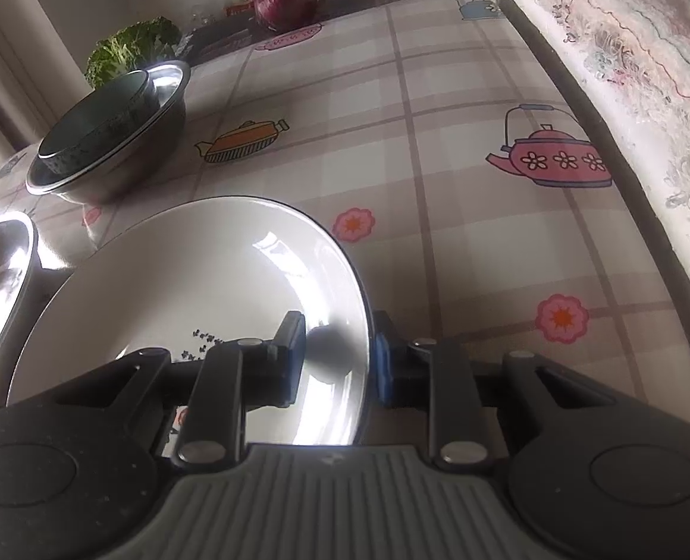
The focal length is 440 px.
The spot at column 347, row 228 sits twenty-two centimetres from the camera.
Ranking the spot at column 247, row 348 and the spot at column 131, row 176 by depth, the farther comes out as the spot at column 131, row 176.
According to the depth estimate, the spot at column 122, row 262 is twenty centimetres from the camera.
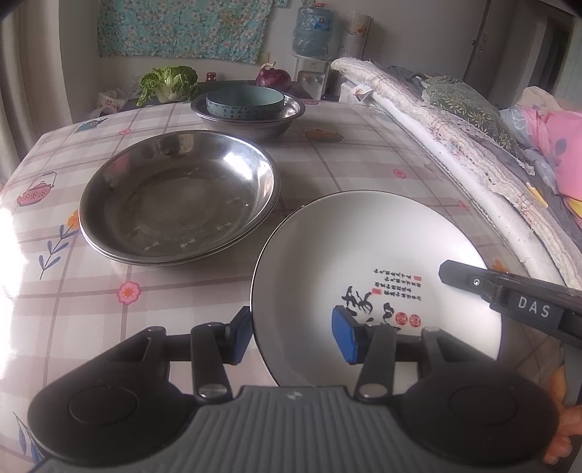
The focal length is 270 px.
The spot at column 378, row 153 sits thirty-nine centimetres from the camera.
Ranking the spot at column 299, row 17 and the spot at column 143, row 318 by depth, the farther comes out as the spot at column 299, row 17.
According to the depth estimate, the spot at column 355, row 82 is seventy-one centimetres from the camera.
